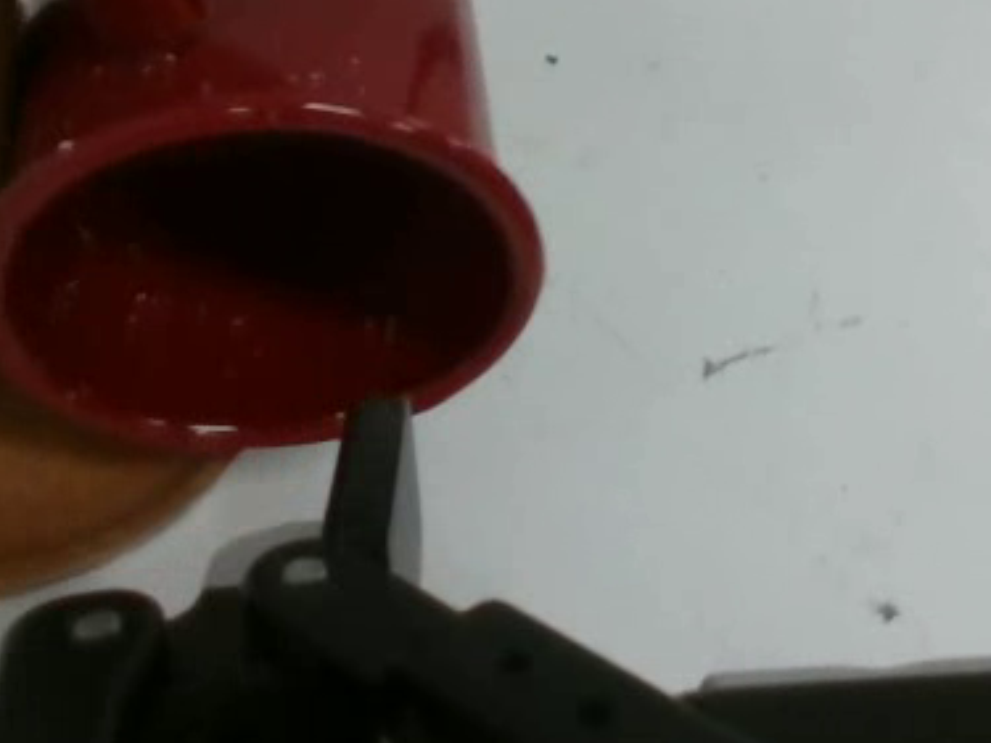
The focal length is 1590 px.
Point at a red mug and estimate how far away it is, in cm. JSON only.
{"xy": [260, 228], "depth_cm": 33.0}
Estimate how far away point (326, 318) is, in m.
0.320
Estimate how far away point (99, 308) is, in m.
0.303
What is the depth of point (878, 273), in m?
0.433
